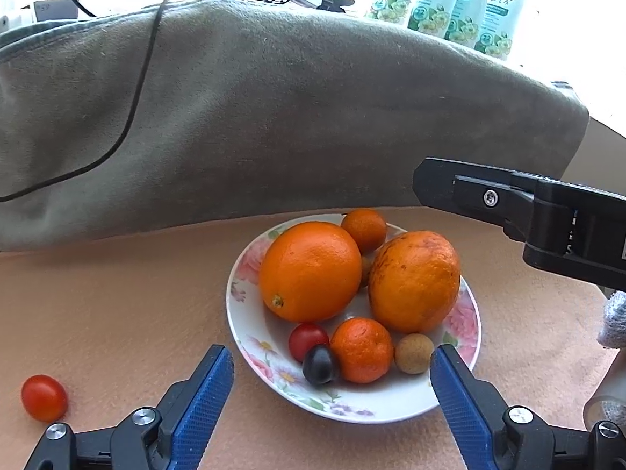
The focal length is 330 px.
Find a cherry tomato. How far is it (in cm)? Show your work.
Location: (307, 335)
Edge pixels: (289, 350), (322, 328)
Apparent span = sqrt((322 - 289)^2 + (350 - 328)^2) = 40 px
Real span ≈ 2.4 cm
Distance from the camera = focal length * real span / apparent span = 330 * 2.4 / 40 = 19.8 cm
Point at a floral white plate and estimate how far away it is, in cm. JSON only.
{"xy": [399, 396], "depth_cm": 18.2}
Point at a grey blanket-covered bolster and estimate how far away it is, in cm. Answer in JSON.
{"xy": [268, 109], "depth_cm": 20.8}
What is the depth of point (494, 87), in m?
0.257
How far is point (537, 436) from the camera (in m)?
0.061
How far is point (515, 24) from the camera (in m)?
0.355
